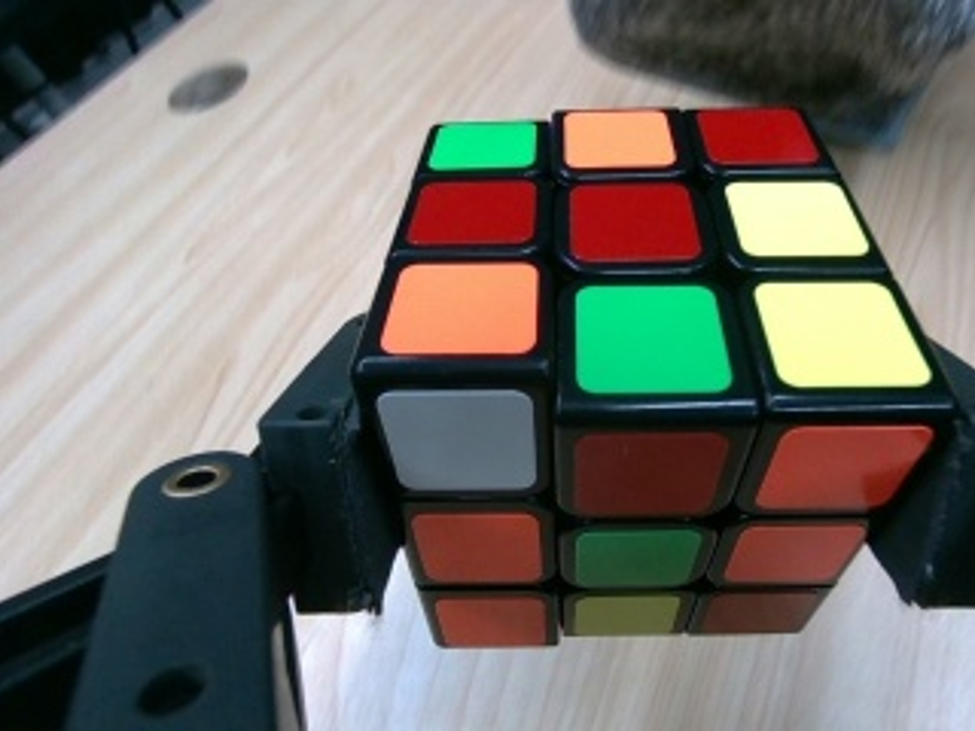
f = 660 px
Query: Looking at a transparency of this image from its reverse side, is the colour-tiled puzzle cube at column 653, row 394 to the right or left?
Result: left
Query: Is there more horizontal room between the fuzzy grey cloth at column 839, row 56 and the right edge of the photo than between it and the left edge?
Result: no
